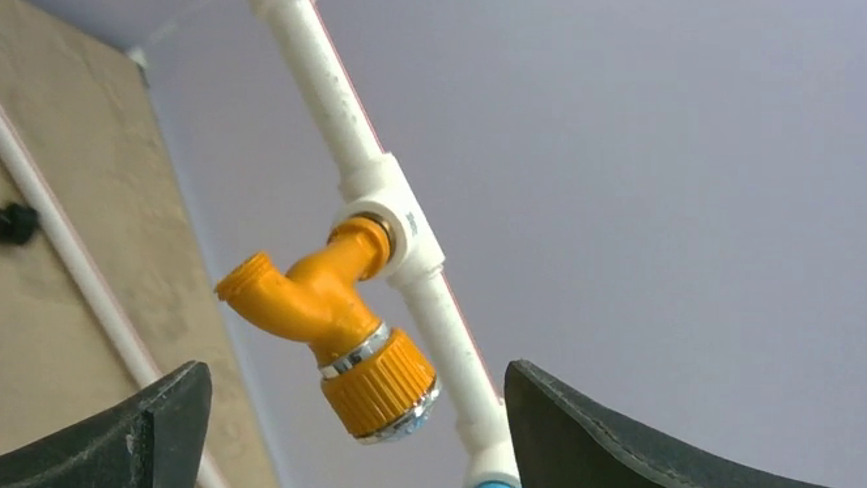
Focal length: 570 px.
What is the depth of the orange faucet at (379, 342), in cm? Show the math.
Real span: about 6.8 cm
Endpoints: (300, 260), (433, 399)
Apparent span = sqrt((433 - 300)^2 + (399 - 260)^2) = 192 px
Distance = focal length * real span / apparent span = 570 * 6.8 / 192 = 20.2 cm
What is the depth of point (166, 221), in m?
0.770
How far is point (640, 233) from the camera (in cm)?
63.5
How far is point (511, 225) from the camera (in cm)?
68.9
